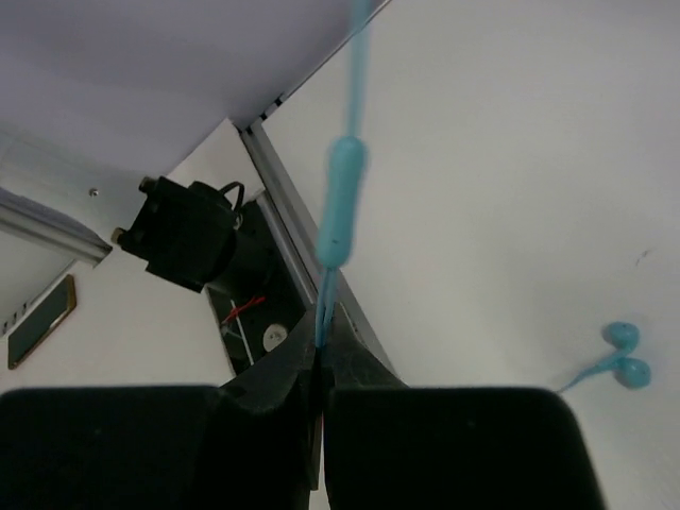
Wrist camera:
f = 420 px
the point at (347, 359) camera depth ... 0.09 m
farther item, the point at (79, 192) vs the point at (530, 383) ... the point at (79, 192)
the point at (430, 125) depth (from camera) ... 0.41 m
